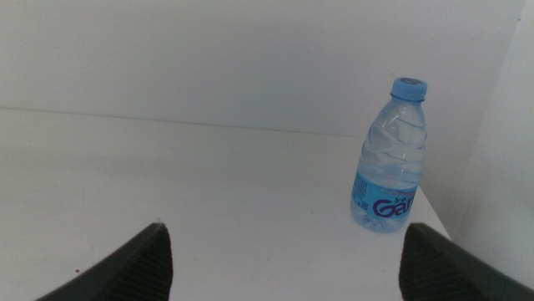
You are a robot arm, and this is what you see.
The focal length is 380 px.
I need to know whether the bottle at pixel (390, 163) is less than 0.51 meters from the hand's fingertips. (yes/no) Yes
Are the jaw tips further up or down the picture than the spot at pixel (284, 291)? In the picture, the jaw tips appear further up.
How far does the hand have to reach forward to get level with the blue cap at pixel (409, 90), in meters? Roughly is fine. About 0.24 meters along the axis.
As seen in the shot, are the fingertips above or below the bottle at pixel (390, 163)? In the shot, the fingertips are below the bottle at pixel (390, 163).
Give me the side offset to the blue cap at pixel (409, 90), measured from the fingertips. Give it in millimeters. Close to 122 millimeters right.
